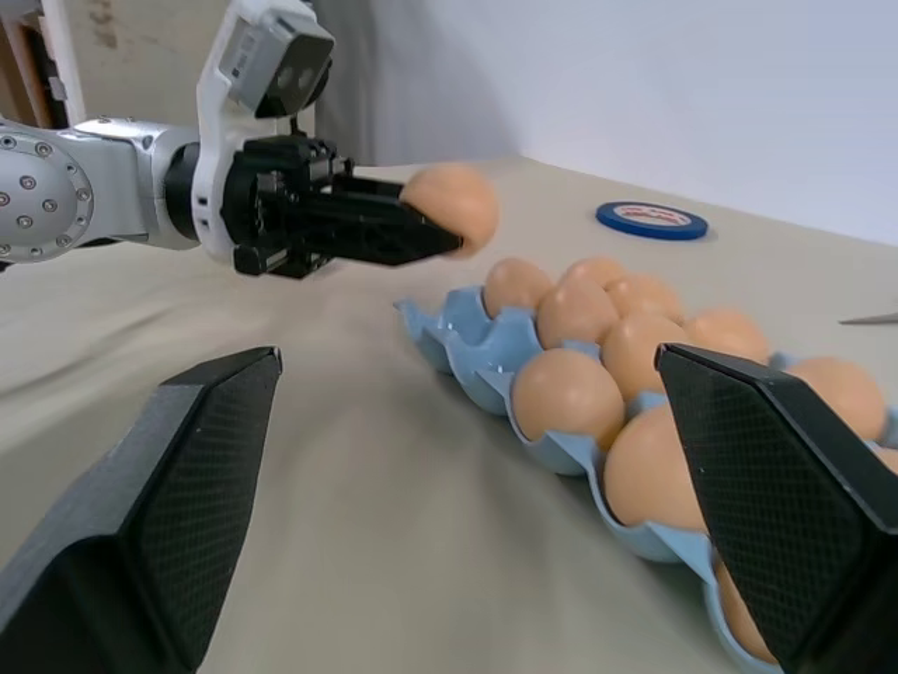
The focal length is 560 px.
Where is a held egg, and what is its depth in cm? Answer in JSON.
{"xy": [452, 204], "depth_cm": 23.4}
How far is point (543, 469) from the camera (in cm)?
23.0
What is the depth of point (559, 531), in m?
0.199
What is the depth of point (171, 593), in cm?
6.2
